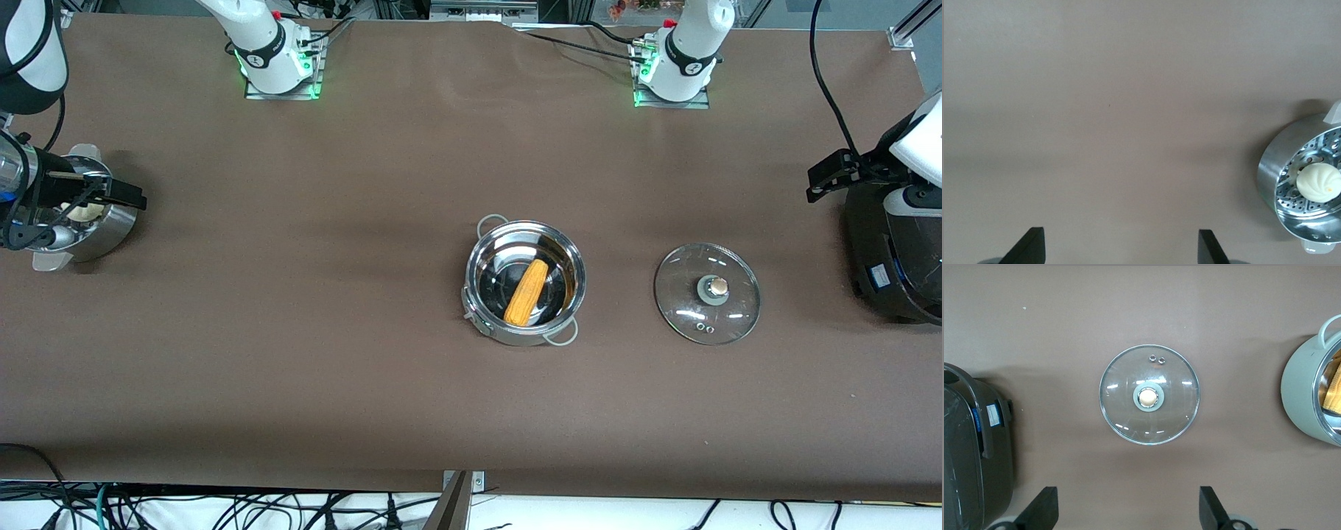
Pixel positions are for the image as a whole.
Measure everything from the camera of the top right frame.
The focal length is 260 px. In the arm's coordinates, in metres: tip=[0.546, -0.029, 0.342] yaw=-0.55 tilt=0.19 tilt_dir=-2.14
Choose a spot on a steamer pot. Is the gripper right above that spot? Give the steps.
Steamer pot: pixel (1271, 180)
Where the gripper would land: (1134, 117)
Error right in the image ≈ 0.247 m
Error up in the image ≈ -0.106 m
Image right, in the arm's axes = (cos(yaw), sin(yaw)) = (cos(-0.55), sin(-0.55)) = (0.853, -0.523)
Image up, in the arm's axes = (-sin(yaw), cos(yaw)) = (0.523, 0.853)
Move = error right × image right + error up × image up = 0.247 × (0.853, -0.523) + (-0.106) × (0.523, 0.853) = (0.155, -0.220) m
Target = tip + move = (0.546, -0.029) + (0.155, -0.220) = (0.701, -0.249) m
Distance to move = √(0.155² + (-0.220)²) = 0.269 m
Lined up (within 0.02 m)? 0.269 ≥ 0.02, so no
